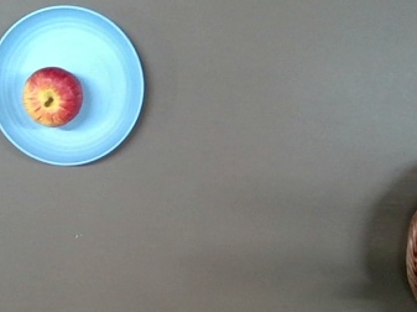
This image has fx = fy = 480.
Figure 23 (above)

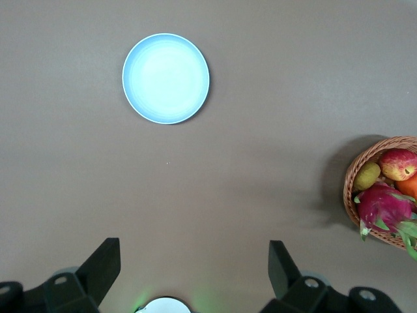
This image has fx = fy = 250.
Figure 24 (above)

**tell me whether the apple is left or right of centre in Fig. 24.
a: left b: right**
b: right

